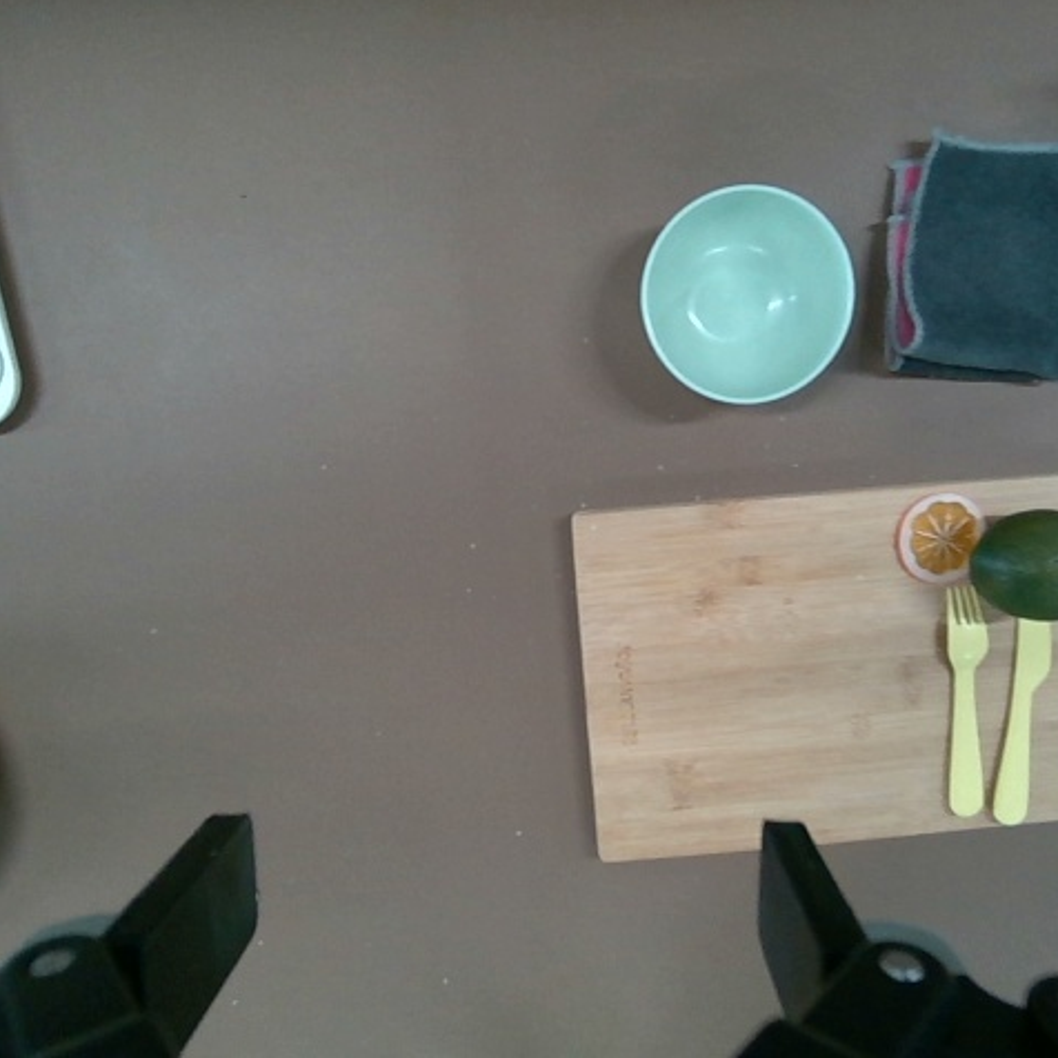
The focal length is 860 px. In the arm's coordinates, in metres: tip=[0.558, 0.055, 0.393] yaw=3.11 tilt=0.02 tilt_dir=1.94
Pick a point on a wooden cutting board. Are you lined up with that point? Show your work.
Wooden cutting board: at (767, 674)
Spot straight below the gripper: (544, 539)
Offset right in the picture: about 0.144 m
Offset up in the picture: about -0.088 m
Picture right, in the arm's axes = (cos(yaw), sin(yaw)) = (cos(3.11), sin(3.11)) = (-1.000, 0.032)
Picture up, in the arm's axes = (-sin(yaw), cos(yaw)) = (-0.032, -1.000)
Move = offset right * picture right + offset up * picture up = 0.144 * (-1.000, 0.032) + (-0.088) * (-0.032, -1.000) = (-0.141, 0.093) m
Target = tip + move = (0.558, 0.055) + (-0.141, 0.093) = (0.417, 0.148) m
Length of the move = sqrt((-0.141)^2 + 0.093^2) = 0.169 m
Lined up (within 0.02 m)? 0.169 >= 0.02, so no
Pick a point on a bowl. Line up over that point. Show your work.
Bowl: at (747, 281)
Spot straight below the gripper: (544, 539)
Offset right in the picture: about 0.124 m
Offset up in the picture: about 0.158 m
Picture right, in the arm's axes = (cos(yaw), sin(yaw)) = (cos(3.11), sin(3.11)) = (-1.000, 0.032)
Picture up, in the arm's axes = (-sin(yaw), cos(yaw)) = (-0.032, -1.000)
Move = offset right * picture right + offset up * picture up = 0.124 * (-1.000, 0.032) + 0.158 * (-0.032, -1.000) = (-0.129, -0.154) m
Target = tip + move = (0.558, 0.055) + (-0.129, -0.154) = (0.429, -0.099) m
Length of the move = sqrt((-0.129)^2 + (-0.154)^2) = 0.201 m
Lined up already (within 0.02 m)? 0.201 >= 0.02, so no
